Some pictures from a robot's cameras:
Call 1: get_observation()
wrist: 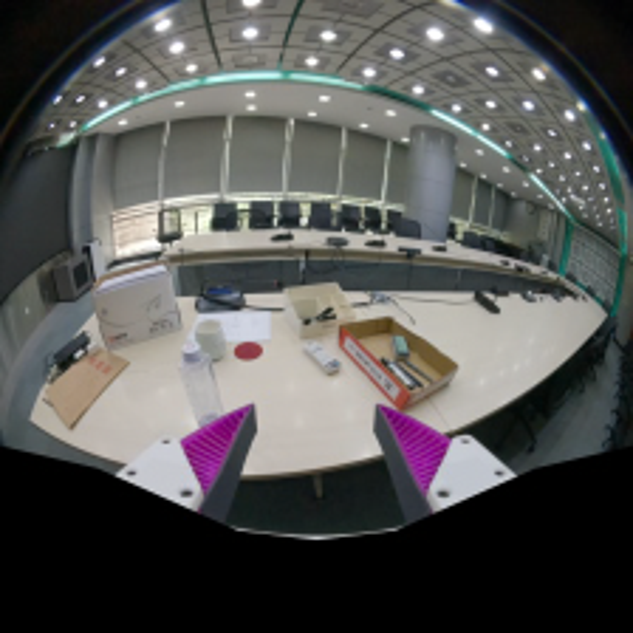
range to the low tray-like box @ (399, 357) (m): 0.76
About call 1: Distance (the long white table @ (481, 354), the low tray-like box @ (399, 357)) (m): 0.39
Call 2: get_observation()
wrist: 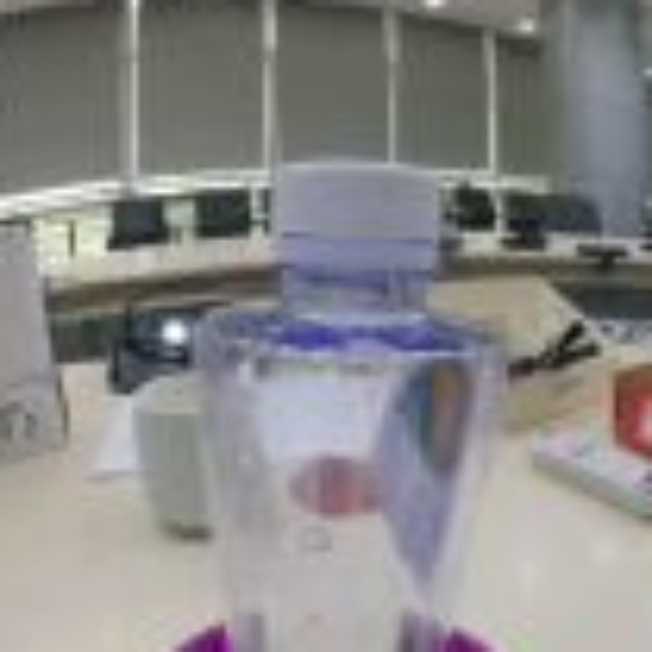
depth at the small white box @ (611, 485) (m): 0.39
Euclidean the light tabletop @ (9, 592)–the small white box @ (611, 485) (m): 0.47
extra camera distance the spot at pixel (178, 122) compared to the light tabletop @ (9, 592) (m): 4.55
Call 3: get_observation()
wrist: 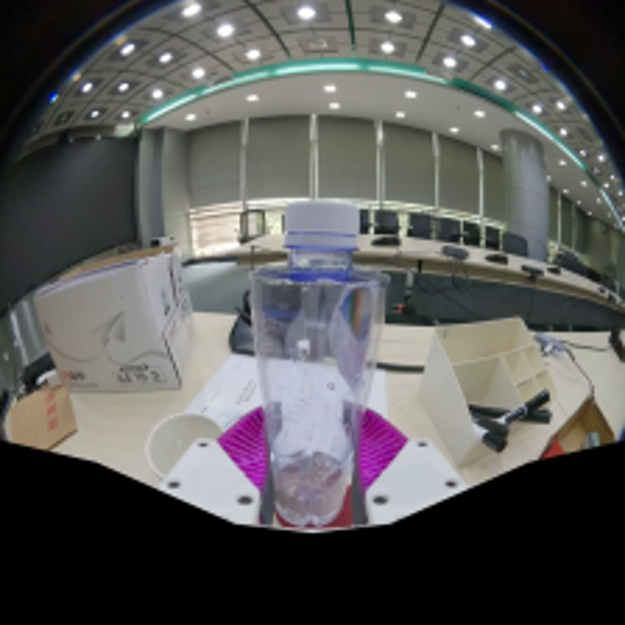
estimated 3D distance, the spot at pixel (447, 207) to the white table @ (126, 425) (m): 5.91
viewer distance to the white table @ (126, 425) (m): 0.26
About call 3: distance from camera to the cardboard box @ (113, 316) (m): 0.27
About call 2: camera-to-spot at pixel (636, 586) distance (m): 0.29
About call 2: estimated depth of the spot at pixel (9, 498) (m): 0.42
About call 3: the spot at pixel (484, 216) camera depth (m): 4.46
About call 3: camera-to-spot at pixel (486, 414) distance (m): 0.24
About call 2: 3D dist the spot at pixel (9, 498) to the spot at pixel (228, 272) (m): 1.44
